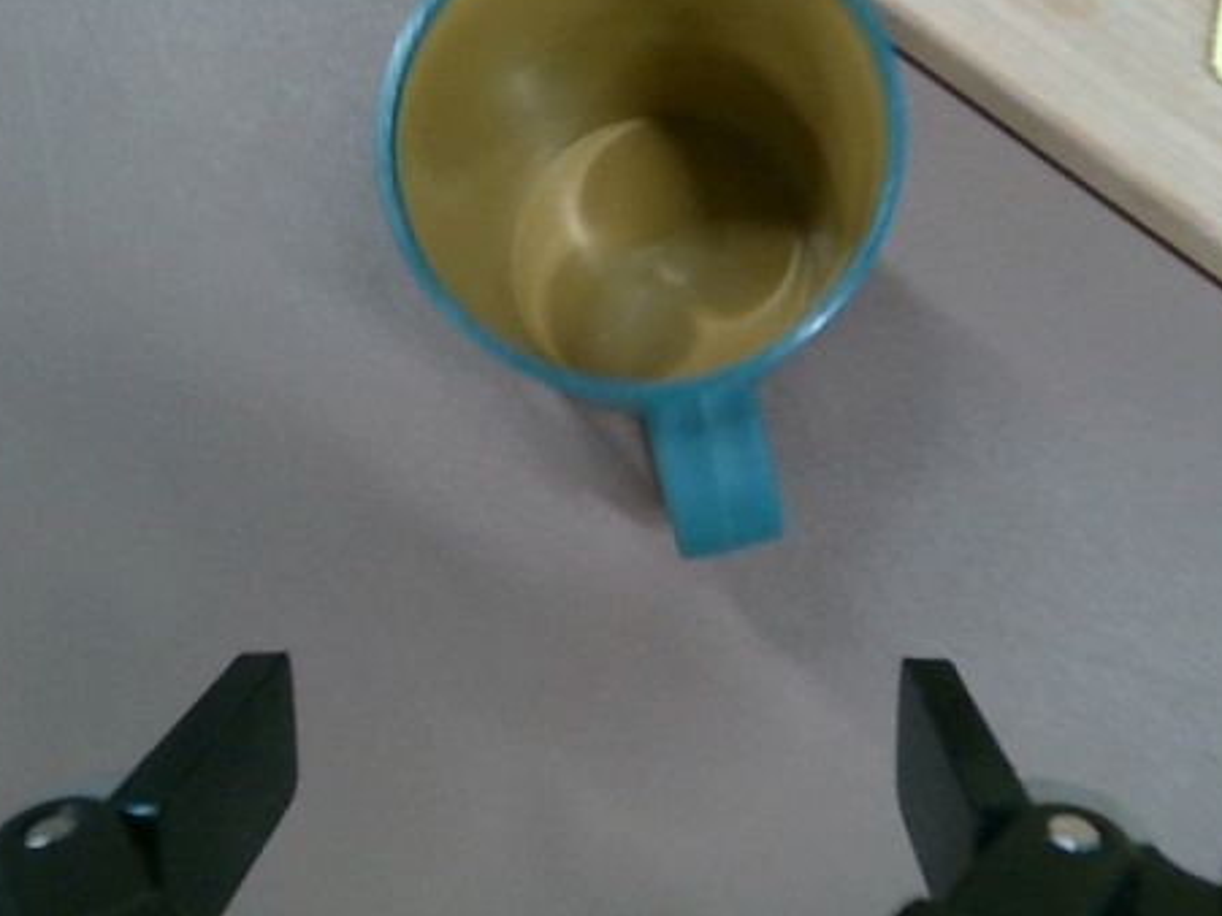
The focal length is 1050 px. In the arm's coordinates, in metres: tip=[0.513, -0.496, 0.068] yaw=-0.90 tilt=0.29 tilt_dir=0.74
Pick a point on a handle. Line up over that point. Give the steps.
Handle: at (716, 470)
Spot straight below the gripper: (625, 663)
Error right in the picture ≈ 0.020 m
Error up in the picture ≈ 0.039 m
Picture right, in the arm's axes = (cos(yaw), sin(yaw)) = (cos(-0.90), sin(-0.90)) = (0.622, -0.783)
Picture up, in the arm's axes = (-sin(yaw), cos(yaw)) = (0.783, 0.622)
Move = error right * picture right + error up * picture up = 0.020 * (0.622, -0.783) + 0.039 * (0.783, 0.622) = (0.043, 0.009) m
Goal = tip + move = (0.513, -0.496) + (0.043, 0.009) = (0.556, -0.487) m
Distance to move = sqrt(0.043^2 + 0.009^2) = 0.044 m
Already lined up (within 0.02 m)? 0.044 >= 0.02, so no
